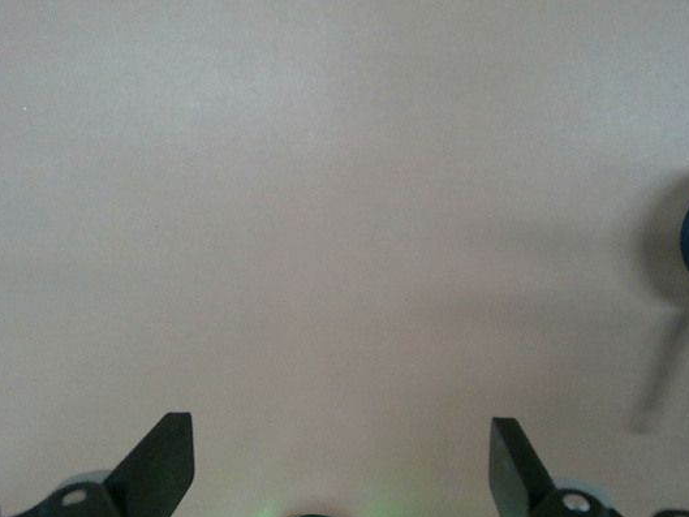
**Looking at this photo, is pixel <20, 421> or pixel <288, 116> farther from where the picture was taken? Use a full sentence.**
Between pixel <20, 421> and pixel <288, 116>, the object deeper in the scene is pixel <20, 421>.

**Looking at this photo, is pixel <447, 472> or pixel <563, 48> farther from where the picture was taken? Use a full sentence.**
Between pixel <447, 472> and pixel <563, 48>, the object deeper in the scene is pixel <447, 472>.

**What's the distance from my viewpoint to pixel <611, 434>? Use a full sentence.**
The depth of pixel <611, 434> is 65.7 cm.

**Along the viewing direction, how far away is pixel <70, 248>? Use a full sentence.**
The distance between the camera and pixel <70, 248> comes out to 66.0 cm.

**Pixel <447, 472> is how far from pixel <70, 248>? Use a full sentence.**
The actual distance between pixel <70, 248> and pixel <447, 472> is close to 57.9 cm.

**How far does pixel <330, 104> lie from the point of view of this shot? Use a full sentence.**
The range from the camera to pixel <330, 104> is 59.4 cm.

